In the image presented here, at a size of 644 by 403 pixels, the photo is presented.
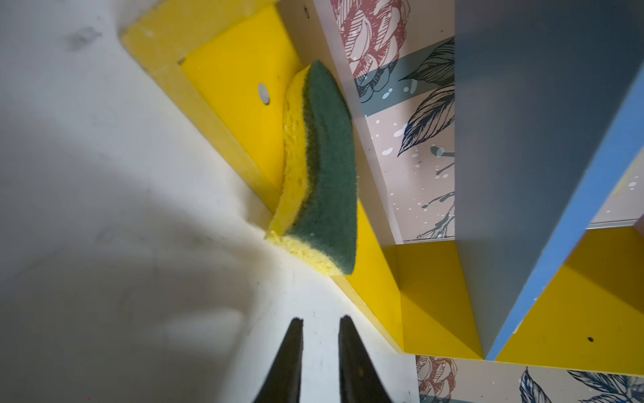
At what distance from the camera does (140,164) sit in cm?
6.9

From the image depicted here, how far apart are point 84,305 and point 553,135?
0.579ft

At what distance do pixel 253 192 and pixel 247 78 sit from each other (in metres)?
0.050

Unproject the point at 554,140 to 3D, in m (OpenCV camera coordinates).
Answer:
(0.106, -0.024, 0.103)

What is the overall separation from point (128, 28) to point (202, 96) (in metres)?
0.026

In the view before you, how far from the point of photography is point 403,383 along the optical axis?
414mm

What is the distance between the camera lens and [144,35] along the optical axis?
6.6cm

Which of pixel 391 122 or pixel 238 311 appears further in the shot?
pixel 391 122

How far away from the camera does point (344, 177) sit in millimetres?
139

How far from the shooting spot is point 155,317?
0.067 metres

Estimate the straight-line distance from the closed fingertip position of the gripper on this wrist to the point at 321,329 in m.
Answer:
0.074

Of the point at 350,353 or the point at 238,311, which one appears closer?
the point at 350,353

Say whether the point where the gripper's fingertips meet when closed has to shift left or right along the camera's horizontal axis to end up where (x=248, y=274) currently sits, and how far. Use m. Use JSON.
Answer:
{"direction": "left", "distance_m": 0.032}

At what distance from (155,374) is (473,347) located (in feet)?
1.510

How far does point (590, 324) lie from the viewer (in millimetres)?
336

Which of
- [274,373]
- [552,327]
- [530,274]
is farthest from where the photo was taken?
[552,327]

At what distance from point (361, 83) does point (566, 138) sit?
0.421 m

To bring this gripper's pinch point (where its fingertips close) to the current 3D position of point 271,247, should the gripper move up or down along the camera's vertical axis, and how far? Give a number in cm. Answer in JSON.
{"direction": "up", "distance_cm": 2.6}

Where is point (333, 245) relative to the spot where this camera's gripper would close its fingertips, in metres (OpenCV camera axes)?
(0.007, -0.029, 0.020)

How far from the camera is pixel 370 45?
0.416 metres

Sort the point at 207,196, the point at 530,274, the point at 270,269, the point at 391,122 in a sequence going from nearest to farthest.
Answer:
the point at 207,196 → the point at 270,269 → the point at 530,274 → the point at 391,122

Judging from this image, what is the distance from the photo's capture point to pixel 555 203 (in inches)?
4.30

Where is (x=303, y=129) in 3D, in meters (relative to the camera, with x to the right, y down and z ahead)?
(-0.009, -0.033, 0.117)

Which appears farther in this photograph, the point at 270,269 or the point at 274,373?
the point at 270,269

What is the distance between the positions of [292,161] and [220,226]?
0.046 meters

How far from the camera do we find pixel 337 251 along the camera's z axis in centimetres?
11.8

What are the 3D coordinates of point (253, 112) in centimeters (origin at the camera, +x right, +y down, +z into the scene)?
(-3.1, -3.7, 10.6)
